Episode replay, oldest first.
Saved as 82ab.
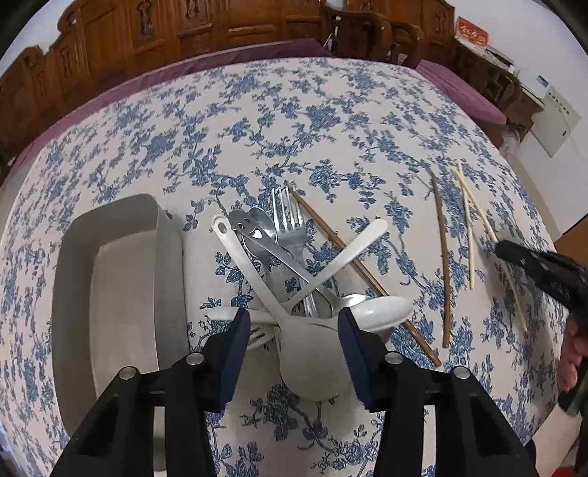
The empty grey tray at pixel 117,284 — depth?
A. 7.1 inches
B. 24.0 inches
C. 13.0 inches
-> A. 7.1 inches
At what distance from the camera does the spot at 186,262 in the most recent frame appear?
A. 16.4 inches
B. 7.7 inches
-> B. 7.7 inches
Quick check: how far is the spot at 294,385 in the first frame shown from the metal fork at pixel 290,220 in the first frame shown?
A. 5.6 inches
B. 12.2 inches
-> A. 5.6 inches
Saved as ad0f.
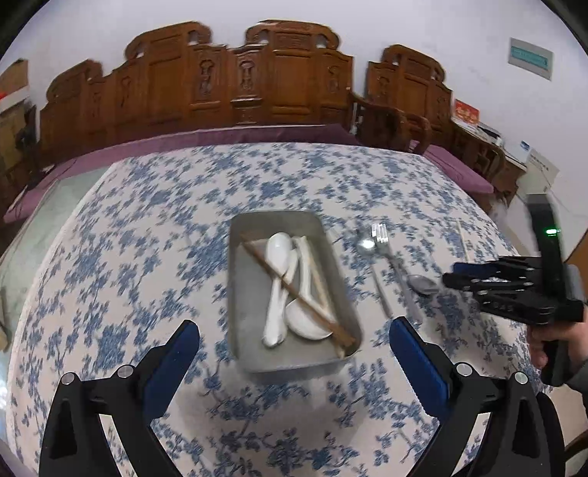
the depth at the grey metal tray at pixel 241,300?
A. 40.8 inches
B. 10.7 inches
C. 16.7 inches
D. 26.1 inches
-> B. 10.7 inches
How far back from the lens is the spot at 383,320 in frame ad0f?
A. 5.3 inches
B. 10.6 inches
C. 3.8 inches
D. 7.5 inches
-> B. 10.6 inches
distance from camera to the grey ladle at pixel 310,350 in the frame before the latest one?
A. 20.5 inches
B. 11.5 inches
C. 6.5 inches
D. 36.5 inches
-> C. 6.5 inches
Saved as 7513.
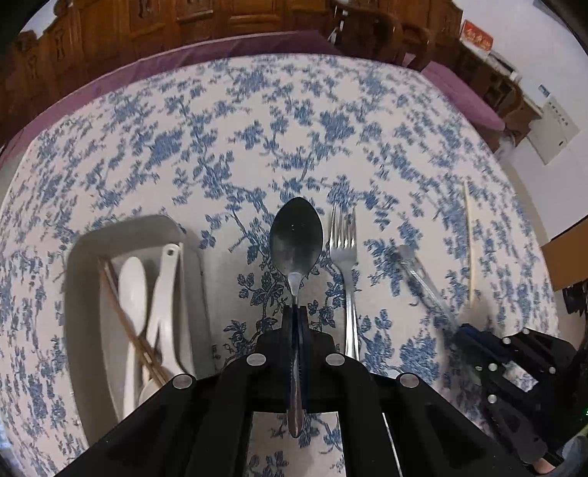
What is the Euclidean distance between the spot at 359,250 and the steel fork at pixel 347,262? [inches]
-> 0.8 inches
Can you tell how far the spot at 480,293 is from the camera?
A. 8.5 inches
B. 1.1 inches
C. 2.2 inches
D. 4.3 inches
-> A. 8.5 inches
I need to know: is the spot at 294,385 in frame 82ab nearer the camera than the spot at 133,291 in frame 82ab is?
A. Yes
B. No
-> A. Yes
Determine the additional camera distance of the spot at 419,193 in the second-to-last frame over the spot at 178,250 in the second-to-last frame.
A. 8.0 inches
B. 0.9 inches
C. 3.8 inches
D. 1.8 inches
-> A. 8.0 inches
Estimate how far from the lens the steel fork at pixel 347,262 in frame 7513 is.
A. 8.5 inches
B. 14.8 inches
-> A. 8.5 inches
